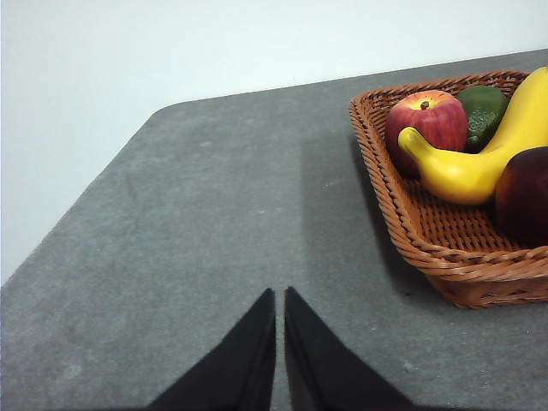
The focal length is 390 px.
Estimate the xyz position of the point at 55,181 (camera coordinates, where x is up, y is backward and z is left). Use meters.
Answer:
(0.050, -0.819, 0.471)

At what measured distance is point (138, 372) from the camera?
0.25 m

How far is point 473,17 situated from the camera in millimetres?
650

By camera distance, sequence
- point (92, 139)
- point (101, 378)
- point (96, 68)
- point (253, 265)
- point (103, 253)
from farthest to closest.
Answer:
point (92, 139) > point (96, 68) > point (103, 253) > point (253, 265) > point (101, 378)

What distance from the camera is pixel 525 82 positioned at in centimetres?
34.8

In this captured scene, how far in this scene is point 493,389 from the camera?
20.4 cm

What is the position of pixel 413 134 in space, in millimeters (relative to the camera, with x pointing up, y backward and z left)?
(52, -281, -96)

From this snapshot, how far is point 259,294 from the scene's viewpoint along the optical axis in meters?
0.29

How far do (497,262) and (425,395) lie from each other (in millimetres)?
80

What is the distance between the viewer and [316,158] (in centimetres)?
45.2

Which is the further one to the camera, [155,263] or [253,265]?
[155,263]

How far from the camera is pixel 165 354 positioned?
0.25 m

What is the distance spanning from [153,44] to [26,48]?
229 millimetres

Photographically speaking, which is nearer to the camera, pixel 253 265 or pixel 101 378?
pixel 101 378

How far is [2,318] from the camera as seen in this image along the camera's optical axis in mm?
304

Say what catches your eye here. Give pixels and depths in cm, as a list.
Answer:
- plum [524, 195]: 24.3 cm
- green fruit [481, 112]: 35.0 cm
- apple [427, 128]: 31.9 cm
- basket [445, 258]: 20.4 cm
- banana [479, 154]: 29.7 cm

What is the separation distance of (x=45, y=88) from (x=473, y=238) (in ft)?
2.52

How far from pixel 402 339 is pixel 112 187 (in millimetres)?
375
